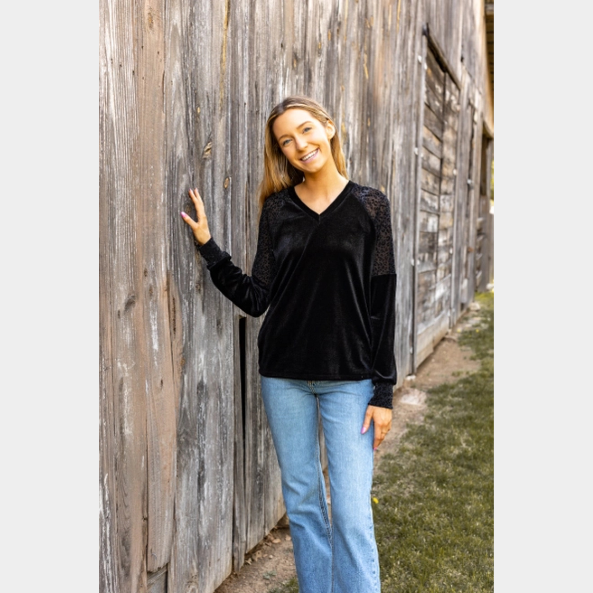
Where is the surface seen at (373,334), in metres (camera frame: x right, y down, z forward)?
(0.27, 0.14, 2.39)

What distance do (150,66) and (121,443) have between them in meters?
1.16

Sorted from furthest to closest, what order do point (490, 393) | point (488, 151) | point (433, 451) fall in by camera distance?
point (488, 151), point (490, 393), point (433, 451)

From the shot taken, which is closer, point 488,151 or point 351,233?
point 351,233

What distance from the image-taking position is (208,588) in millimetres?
2703

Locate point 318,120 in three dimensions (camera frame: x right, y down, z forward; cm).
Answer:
(8, -64, 244)

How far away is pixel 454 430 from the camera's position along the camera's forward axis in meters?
5.04

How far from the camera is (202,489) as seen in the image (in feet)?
8.57

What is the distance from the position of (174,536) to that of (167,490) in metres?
0.20

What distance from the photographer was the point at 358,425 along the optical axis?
7.77 ft

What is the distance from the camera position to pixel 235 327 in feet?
9.35

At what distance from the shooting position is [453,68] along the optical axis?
8438 mm

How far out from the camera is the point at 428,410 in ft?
18.6

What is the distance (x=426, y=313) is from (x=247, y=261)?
5.01 metres

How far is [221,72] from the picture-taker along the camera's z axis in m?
2.55

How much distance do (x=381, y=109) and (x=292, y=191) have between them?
9.31 ft

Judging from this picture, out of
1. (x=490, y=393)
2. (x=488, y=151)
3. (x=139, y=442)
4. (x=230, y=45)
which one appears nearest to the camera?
(x=139, y=442)

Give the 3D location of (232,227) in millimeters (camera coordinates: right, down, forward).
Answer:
(-261, -281, 2756)

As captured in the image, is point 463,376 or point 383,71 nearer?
point 383,71

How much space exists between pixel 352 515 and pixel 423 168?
17.5ft

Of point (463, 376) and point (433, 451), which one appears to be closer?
point (433, 451)

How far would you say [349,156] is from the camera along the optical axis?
428 cm

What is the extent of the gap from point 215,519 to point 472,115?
9750mm
